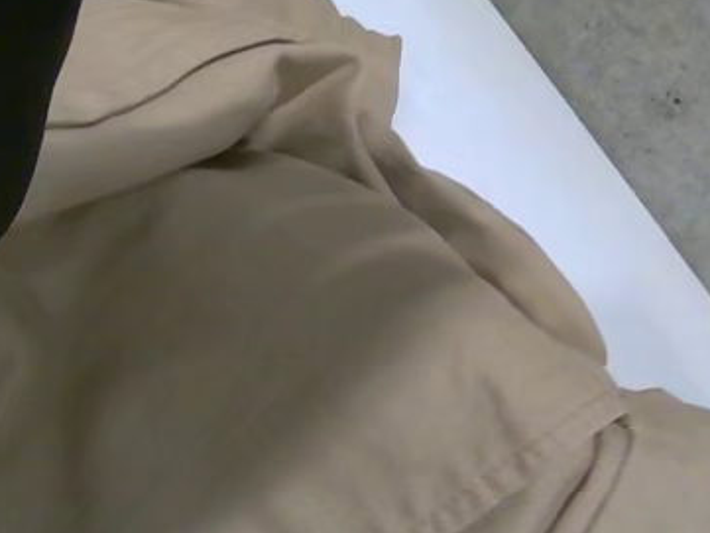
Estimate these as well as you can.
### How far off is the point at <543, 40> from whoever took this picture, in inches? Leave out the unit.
27

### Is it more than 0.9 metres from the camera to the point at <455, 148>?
No.

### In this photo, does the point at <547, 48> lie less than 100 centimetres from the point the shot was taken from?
Yes.

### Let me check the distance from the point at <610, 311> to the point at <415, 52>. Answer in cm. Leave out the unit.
21

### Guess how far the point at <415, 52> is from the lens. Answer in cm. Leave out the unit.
49

